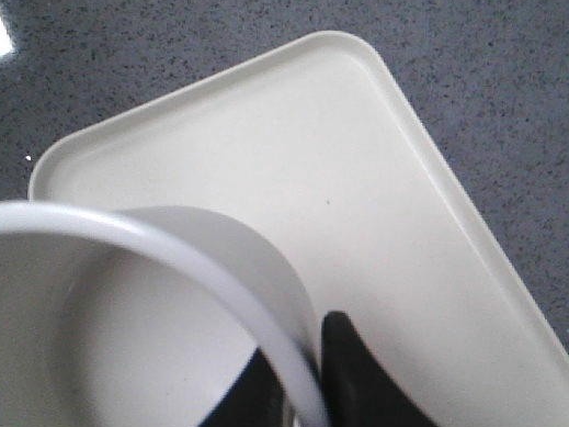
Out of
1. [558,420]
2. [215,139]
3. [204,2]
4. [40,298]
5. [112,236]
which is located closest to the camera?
[112,236]

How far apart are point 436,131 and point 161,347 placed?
0.228 m

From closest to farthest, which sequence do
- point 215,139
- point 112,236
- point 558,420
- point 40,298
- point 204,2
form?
point 112,236
point 40,298
point 558,420
point 215,139
point 204,2

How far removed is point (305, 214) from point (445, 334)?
10.2cm

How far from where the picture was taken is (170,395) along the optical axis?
16.8 centimetres

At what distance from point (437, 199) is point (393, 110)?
0.203 feet

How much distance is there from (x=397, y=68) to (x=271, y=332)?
0.952 feet

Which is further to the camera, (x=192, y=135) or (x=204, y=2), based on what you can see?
(x=204, y=2)

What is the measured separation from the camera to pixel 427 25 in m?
0.353

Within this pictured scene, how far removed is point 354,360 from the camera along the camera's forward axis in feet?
0.301

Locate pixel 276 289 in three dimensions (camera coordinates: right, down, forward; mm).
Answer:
(-3, 28, 201)

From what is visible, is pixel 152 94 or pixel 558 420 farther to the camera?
pixel 152 94

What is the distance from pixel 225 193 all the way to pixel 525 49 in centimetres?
21.6

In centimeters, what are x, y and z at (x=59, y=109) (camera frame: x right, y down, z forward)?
(-13.7, -6.4, 33.6)

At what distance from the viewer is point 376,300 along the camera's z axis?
300mm

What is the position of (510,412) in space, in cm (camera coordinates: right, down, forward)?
(11.8, 10.4, 28.2)

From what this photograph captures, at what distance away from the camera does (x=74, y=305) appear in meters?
0.165

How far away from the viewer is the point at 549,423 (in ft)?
0.918

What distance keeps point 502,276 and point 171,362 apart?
203 millimetres

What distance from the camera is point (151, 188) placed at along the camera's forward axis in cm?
32.0

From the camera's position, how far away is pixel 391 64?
0.345m

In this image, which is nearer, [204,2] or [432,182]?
[432,182]

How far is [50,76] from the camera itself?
13.50 inches
